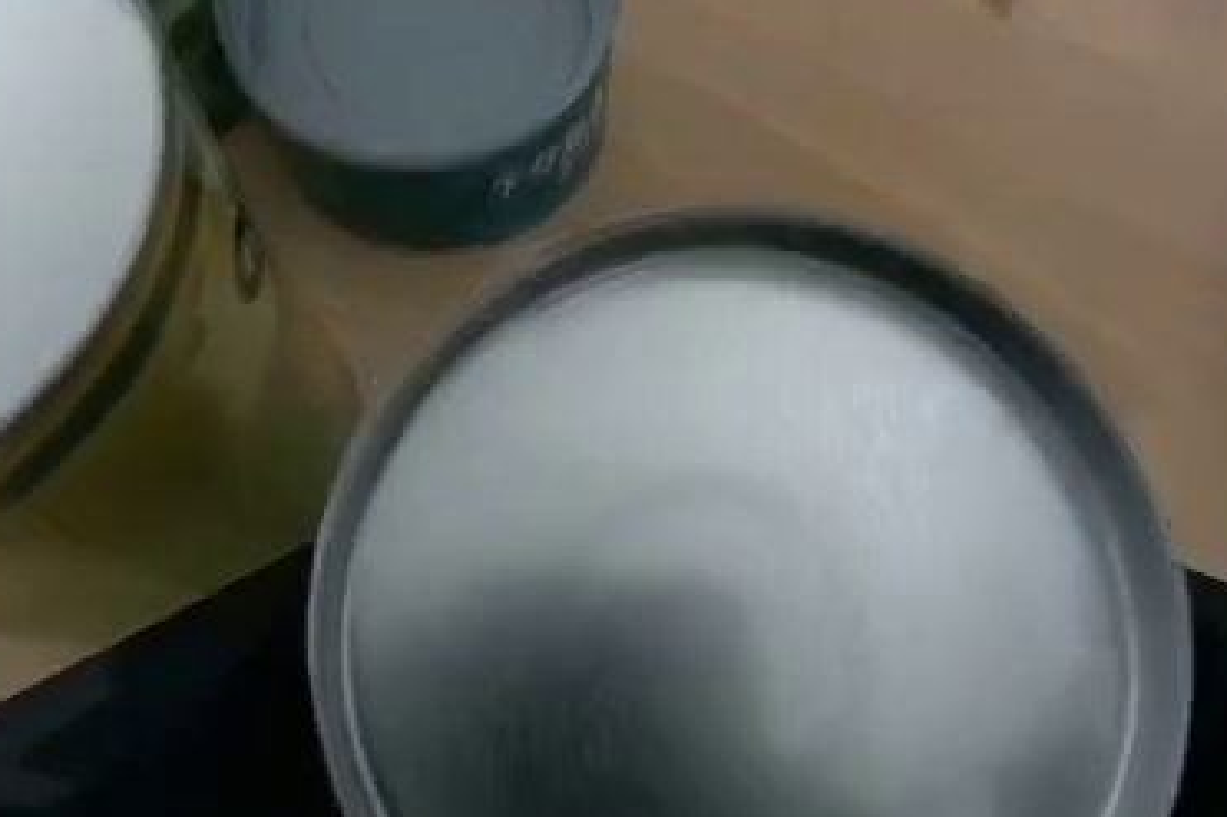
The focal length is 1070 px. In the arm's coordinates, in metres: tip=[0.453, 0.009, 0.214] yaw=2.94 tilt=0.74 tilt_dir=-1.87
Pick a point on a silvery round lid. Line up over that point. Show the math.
Silvery round lid: pixel (755, 666)
Where the gripper would land: (747, 593)
Offset right in the image ≈ -0.004 m
Offset up in the image ≈ -0.011 m
Image right, in the arm's axes = (cos(yaw), sin(yaw)) = (cos(2.94), sin(2.94)) = (-0.980, 0.200)
Image up, in the arm's axes = (-sin(yaw), cos(yaw)) = (-0.200, -0.980)
Move = offset right × image right + offset up × image up = -0.004 × (-0.980, 0.200) + (-0.011) × (-0.200, -0.980) = (0.006, 0.010) m
New position = tip + move = (0.453, 0.009) + (0.006, 0.010) = (0.459, 0.019) m
Distance to move = √(0.006² + 0.010²) = 0.012 m
Lined up already (within 0.02 m)? 0.012 < 0.02, so yes
